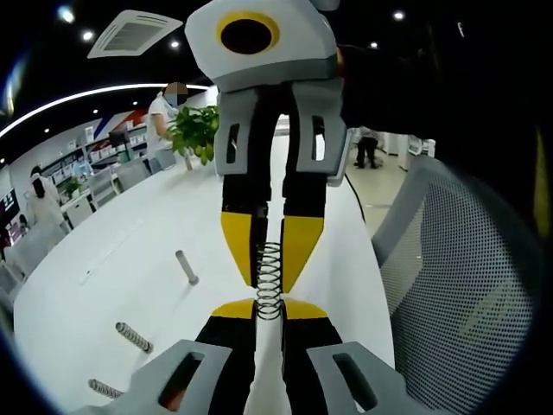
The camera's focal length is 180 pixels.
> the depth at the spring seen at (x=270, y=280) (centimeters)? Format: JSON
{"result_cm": 10.9}
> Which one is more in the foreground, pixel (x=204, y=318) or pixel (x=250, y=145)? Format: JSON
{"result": "pixel (x=250, y=145)"}
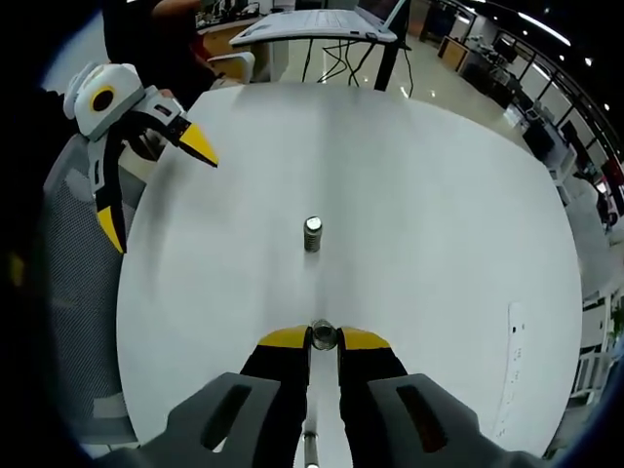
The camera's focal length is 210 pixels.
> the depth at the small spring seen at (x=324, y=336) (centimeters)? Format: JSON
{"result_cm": 11.8}
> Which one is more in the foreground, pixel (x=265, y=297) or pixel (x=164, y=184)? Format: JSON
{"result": "pixel (x=265, y=297)"}
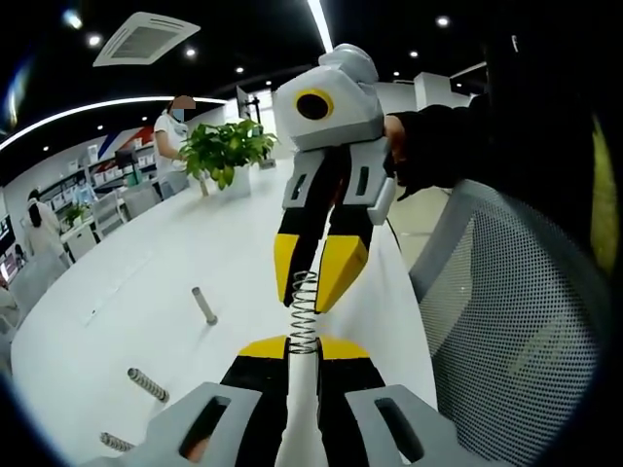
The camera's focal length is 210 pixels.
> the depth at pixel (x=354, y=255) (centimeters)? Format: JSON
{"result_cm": 11.6}
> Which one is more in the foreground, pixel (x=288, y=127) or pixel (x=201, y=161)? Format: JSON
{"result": "pixel (x=288, y=127)"}
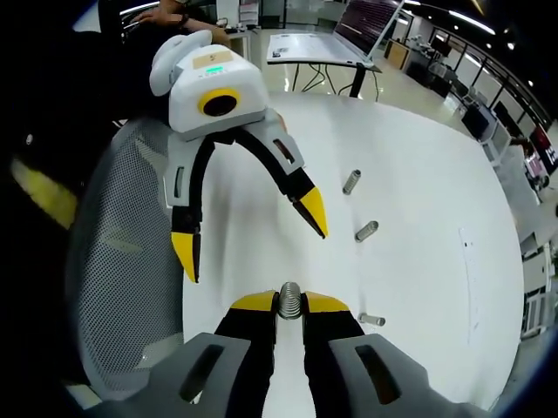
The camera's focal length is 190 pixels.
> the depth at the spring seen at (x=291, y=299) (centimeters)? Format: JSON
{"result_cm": 11.5}
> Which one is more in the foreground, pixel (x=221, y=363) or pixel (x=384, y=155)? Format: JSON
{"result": "pixel (x=221, y=363)"}
